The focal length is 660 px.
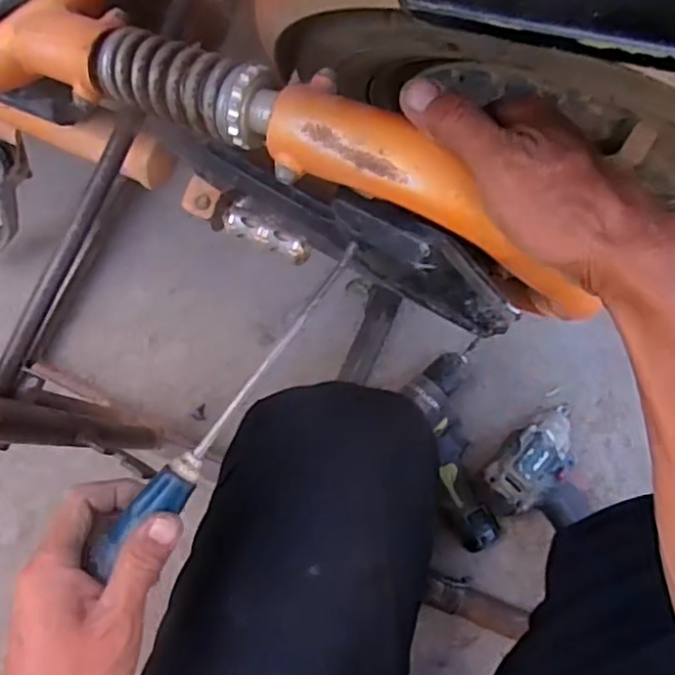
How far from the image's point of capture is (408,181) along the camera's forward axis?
1.037ft

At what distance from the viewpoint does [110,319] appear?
2.455ft

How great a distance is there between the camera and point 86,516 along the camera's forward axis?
36.9 cm

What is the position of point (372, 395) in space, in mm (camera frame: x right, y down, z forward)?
(25, 42, 480)

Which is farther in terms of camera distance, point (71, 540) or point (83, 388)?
point (83, 388)

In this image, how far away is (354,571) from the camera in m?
0.431

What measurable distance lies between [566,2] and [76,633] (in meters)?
0.346

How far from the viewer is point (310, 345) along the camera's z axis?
74.8 cm

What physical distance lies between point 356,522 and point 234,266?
15.47 inches

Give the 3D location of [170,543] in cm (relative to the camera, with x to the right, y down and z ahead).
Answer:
(-9.1, 11.3, 36.1)

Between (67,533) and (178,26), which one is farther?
(178,26)

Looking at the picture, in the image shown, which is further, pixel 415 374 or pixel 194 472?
pixel 415 374

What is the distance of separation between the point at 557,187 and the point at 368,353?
0.471 m

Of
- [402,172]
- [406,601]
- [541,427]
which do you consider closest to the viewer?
[402,172]

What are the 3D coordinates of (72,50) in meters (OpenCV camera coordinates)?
(-0.162, -0.176, 0.405)

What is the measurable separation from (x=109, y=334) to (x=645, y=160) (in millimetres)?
578

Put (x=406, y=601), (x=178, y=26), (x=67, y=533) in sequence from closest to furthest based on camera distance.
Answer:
(x=67, y=533) → (x=178, y=26) → (x=406, y=601)

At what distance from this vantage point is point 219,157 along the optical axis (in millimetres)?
464

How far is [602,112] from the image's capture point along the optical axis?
36.8 cm

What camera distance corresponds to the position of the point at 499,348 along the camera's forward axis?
74.4cm

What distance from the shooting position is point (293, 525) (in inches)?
17.20

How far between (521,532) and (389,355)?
0.241 meters

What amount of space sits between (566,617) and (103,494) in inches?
13.44
